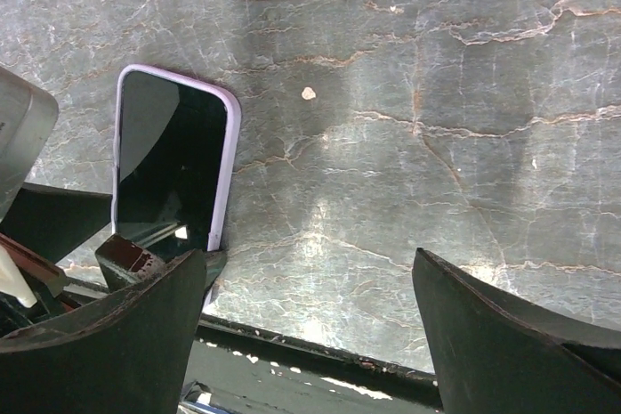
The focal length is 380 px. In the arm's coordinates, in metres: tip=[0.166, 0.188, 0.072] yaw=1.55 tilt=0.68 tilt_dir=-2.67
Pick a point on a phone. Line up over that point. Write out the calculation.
Phone: pixel (177, 113)
Going straight down, the gripper lands at: (352, 213)
Gap right in the image ≈ -0.102 m
Gap up in the image ≈ 0.053 m
Image right, in the arm's axes = (cos(yaw), sin(yaw)) = (cos(1.55), sin(1.55)) = (0.021, 1.000)
Image up, in the arm's axes = (-sin(yaw), cos(yaw)) = (-1.000, 0.021)
Move = gap right × image right + gap up × image up = -0.102 × (0.021, 1.000) + 0.053 × (-1.000, 0.021) = (-0.055, -0.101) m
New position = tip + move = (0.166, 0.188) + (-0.055, -0.101) = (0.111, 0.087) m
Length of the move = √((-0.055)² + (-0.101)²) = 0.115 m
Lined up to begin with (within 0.02 m)? 0.115 ≥ 0.02, so no
